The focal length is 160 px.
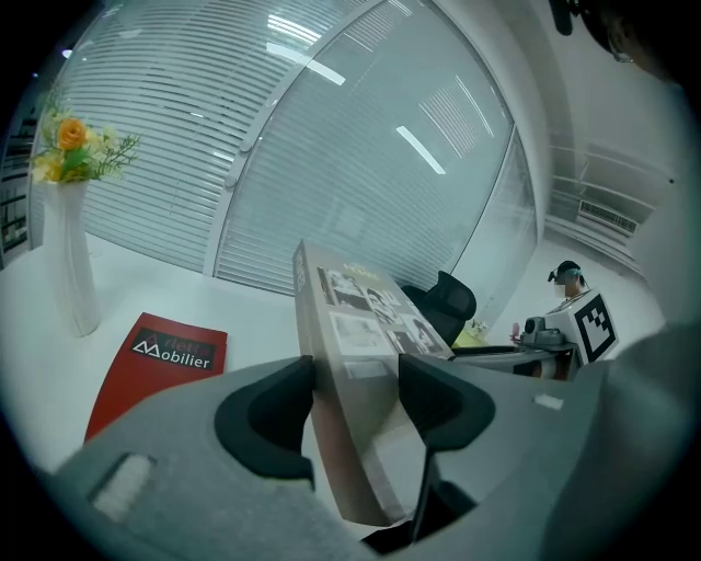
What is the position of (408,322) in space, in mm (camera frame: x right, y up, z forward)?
(51, -40, 143)

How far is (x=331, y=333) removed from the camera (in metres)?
0.10

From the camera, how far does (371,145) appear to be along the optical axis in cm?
44.4

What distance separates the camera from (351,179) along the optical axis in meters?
0.48

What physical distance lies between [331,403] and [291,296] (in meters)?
0.53

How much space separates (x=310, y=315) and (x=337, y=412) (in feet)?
0.21

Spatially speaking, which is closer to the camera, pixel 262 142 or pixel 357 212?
pixel 262 142

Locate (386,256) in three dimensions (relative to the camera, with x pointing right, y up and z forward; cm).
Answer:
(13.9, 8.8, 66.3)

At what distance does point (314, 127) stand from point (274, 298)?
526 mm

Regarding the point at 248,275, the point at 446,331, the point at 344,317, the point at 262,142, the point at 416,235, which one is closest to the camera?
the point at 344,317

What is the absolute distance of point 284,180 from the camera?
0.41 meters

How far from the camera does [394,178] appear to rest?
20.64 inches

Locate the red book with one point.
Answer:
(152, 356)

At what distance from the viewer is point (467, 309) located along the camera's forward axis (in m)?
0.72

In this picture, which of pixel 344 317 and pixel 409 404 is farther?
pixel 344 317

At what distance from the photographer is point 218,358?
0.21m

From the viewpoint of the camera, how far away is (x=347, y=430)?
62 millimetres

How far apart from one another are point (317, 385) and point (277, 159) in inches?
20.30
